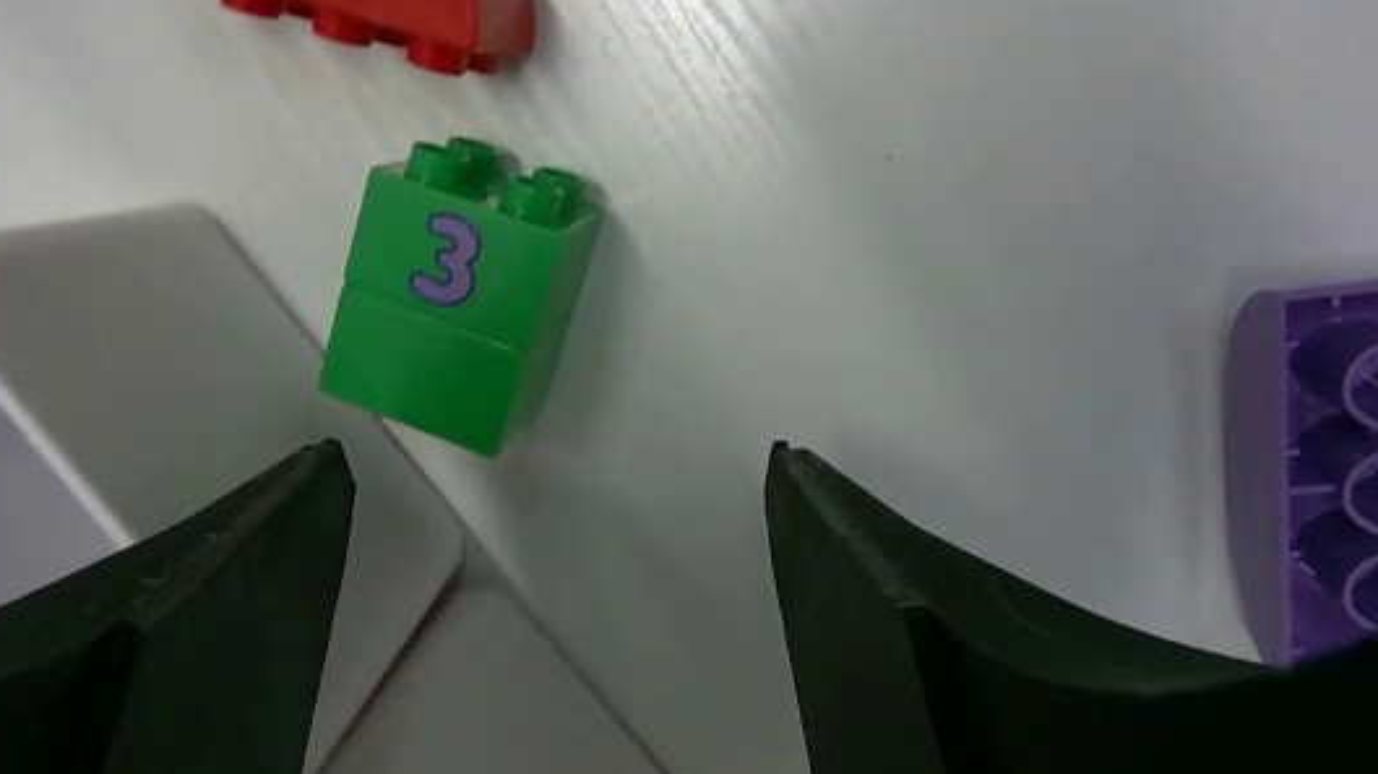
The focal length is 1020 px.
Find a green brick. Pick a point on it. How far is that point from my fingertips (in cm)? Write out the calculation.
Where the fingertips would meet: at (554, 478), depth ≈ 14.9 cm
Green brick: at (472, 251), depth ≈ 15.4 cm
Forward = object depth - fingertip depth = 15.4 - 14.9 = 0.5 cm
Right of the fingertips ≈ -1.3 cm
Down from the fingertips ≈ -3.3 cm
Straight-line distance = √(forward² + right² + down²) = √(0.5² + (-1.3)² + (-3.3)²) = 3.6 cm
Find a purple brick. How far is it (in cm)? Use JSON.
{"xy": [1324, 402], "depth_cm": 14.2}
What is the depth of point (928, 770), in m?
0.08
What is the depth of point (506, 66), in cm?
17.6
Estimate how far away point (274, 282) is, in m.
0.20
